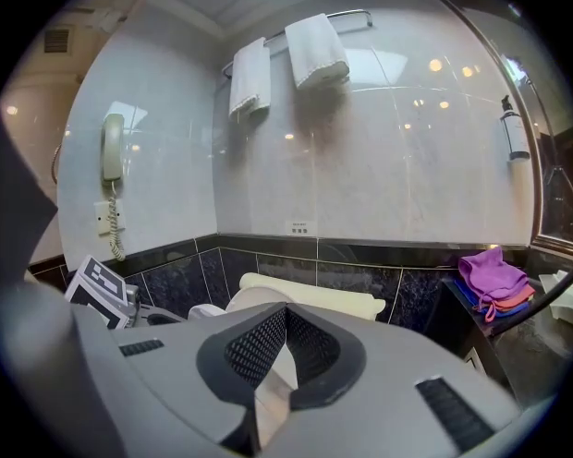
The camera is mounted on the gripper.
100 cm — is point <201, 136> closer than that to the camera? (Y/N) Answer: Y.
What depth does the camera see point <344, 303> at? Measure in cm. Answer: 30.1
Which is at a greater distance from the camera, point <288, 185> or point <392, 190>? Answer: point <288, 185>
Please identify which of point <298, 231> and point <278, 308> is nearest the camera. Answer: point <278, 308>
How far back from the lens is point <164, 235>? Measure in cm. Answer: 39.9
